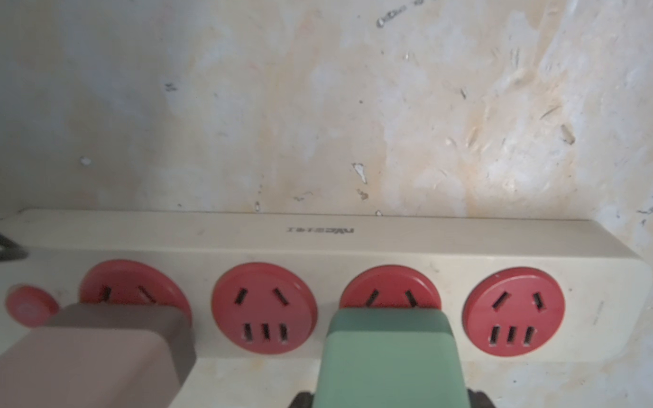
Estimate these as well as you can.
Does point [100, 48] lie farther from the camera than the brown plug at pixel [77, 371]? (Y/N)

Y

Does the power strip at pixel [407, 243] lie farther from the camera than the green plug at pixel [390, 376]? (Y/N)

Y

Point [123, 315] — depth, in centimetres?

11.5 centimetres

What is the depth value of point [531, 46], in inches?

3.9 inches

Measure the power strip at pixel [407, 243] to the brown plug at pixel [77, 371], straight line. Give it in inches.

3.9 inches

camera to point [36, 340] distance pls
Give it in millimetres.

108 millimetres

